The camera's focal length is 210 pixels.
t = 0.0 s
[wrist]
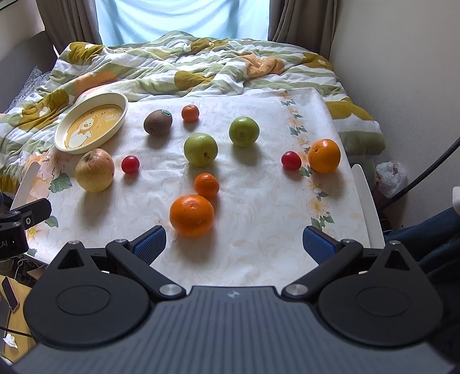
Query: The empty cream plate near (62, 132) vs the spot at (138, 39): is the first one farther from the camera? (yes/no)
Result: No.
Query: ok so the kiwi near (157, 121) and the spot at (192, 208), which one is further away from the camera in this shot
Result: The kiwi near (157, 121).
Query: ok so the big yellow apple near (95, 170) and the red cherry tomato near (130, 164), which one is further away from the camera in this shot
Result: The red cherry tomato.
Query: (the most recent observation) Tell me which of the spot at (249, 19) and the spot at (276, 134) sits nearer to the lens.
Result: The spot at (276, 134).
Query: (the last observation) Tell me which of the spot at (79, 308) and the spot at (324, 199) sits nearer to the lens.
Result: The spot at (79, 308).
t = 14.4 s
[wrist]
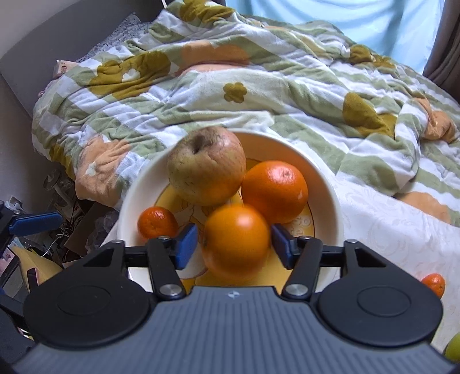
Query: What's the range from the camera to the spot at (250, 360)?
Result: 3.3 centimeters.
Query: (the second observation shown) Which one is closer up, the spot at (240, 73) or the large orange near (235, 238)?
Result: The large orange near (235, 238).
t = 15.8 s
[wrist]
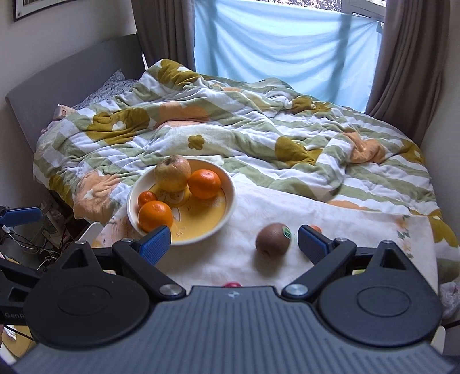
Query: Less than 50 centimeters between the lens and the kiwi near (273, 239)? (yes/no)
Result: Yes.
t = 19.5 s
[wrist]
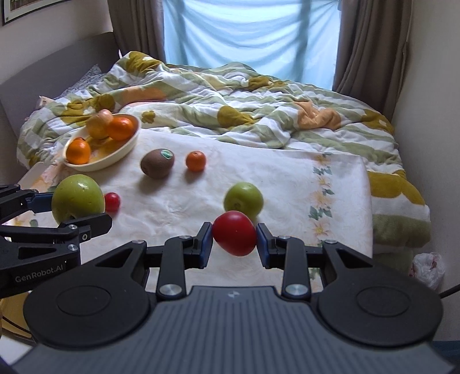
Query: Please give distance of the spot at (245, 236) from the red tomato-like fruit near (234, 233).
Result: 0.7 centimeters.
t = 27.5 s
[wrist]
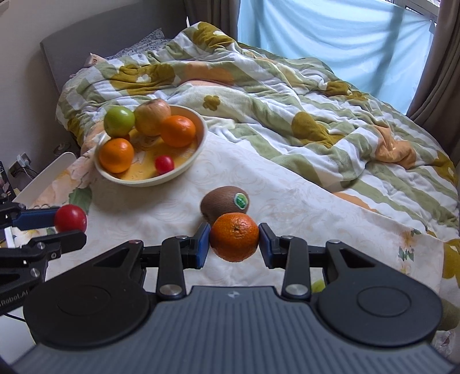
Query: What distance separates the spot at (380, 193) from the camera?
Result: 52.9 centimeters.
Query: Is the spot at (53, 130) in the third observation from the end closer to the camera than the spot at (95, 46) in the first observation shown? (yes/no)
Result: Yes.
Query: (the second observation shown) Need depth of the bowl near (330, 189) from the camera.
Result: 17.3 centimeters.
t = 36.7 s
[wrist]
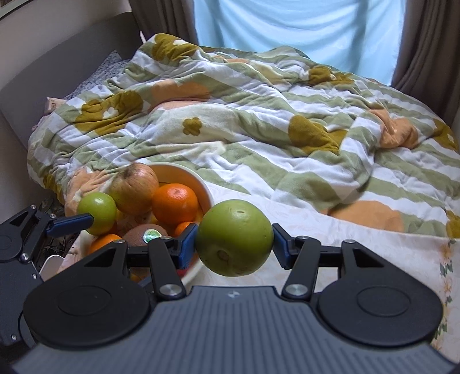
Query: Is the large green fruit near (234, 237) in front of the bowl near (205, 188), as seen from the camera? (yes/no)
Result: Yes.
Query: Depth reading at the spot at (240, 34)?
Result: 116.7 centimeters.
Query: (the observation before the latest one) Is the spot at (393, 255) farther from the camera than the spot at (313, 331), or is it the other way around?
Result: The spot at (393, 255).
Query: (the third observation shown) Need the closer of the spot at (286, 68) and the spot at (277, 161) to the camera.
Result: The spot at (277, 161).
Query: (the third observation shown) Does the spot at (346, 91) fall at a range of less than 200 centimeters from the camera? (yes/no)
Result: Yes.
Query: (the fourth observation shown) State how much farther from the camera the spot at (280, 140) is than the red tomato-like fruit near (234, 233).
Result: 57.2 centimeters.
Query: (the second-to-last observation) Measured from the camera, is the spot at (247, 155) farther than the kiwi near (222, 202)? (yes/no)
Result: Yes.
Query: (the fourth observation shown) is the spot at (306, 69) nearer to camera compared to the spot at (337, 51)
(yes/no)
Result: No.
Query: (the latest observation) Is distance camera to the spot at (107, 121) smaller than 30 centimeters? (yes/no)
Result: No.
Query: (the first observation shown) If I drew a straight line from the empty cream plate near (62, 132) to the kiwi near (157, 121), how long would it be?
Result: 26.2 centimeters.
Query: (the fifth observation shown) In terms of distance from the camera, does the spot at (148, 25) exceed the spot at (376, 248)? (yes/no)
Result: Yes.
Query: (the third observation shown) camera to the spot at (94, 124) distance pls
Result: 80.7 centimeters.
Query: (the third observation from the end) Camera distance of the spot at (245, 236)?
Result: 12.8 centimeters.
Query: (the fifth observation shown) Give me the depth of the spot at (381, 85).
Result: 101.2 centimeters.
